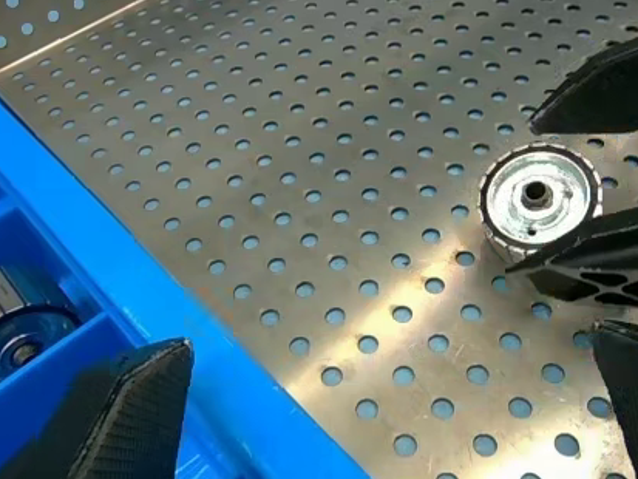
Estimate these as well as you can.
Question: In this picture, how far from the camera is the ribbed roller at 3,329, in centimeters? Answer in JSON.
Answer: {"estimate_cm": 16.1}

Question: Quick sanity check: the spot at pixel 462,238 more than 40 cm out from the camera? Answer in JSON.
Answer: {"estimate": false}

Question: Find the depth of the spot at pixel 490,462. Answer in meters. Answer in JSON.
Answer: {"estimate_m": 0.161}

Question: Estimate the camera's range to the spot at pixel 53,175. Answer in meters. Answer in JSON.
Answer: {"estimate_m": 0.165}

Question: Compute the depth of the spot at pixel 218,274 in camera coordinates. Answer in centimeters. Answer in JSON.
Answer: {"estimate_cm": 21.9}

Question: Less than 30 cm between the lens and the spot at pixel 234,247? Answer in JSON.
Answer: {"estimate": true}

